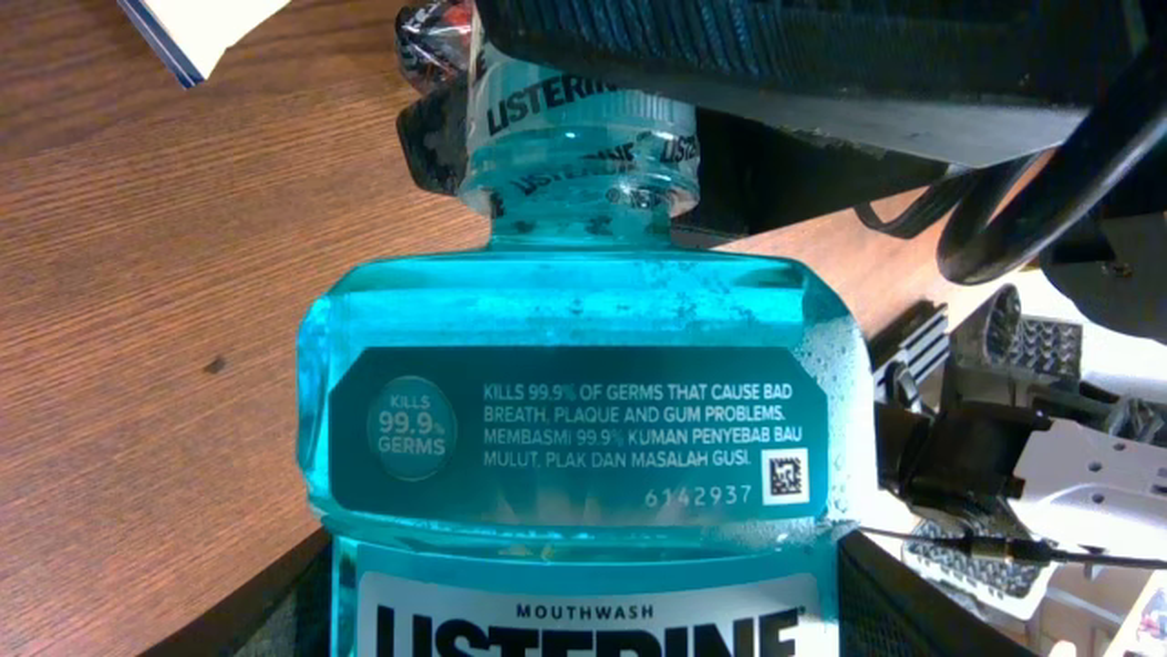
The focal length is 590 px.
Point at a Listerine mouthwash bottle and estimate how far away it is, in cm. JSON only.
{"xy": [589, 449], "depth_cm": 6.5}
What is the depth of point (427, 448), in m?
0.066
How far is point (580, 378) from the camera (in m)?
0.065
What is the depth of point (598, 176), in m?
0.077
